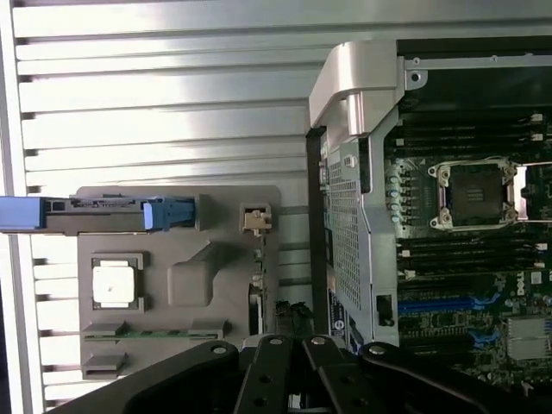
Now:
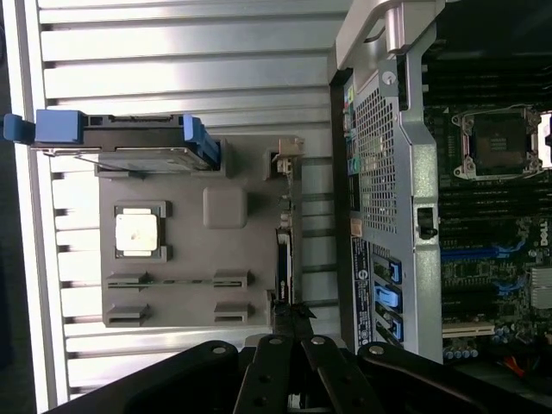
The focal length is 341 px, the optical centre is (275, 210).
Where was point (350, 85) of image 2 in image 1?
[325, 141]
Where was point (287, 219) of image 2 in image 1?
[259, 280]
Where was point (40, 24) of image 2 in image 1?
[18, 76]
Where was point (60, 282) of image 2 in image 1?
[39, 331]
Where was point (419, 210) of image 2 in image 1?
[378, 297]
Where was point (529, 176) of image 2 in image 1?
[505, 226]
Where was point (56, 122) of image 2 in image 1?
[18, 209]
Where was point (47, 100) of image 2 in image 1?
[25, 151]
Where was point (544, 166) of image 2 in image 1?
[520, 218]
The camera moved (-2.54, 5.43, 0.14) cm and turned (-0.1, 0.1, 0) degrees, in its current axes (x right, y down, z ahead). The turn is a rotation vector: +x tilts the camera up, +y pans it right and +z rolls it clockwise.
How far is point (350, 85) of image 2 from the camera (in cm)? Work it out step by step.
Match in image 1: (325, 141)
Lens distortion: small
With the camera's turn undone = (325, 141) rotated by (0.1, -0.1, 0) degrees = (324, 140)
Shift in y = 140 - 85 = 55 px
Pixels from centre = 140 - 210 = -70 px
Depth = (focal length · move down - pixels from centre · move ahead) / shift = (341 · 5.43 - (-70) · 0.14) / 55 = (1851.63 - (-9.8)) / 55 = 1861.43 / 55 = 33.8 cm
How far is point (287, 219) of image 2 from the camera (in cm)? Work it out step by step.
Match in image 1: (259, 280)
Lens distortion: small
With the camera's turn undone = (259, 280) rotated by (0.1, -0.1, 0) degrees = (258, 279)
Shift in y = 279 - 219 = 60 px
Pixels from centre = 279 - 210 = 69 px
Depth = (focal length · move down - pixels from centre · move ahead) / shift = (341 · 5.43 - 69 · 0.14) / 60 = (1851.63 - 9.66) / 60 = 1841.97 / 60 = 30.7 cm
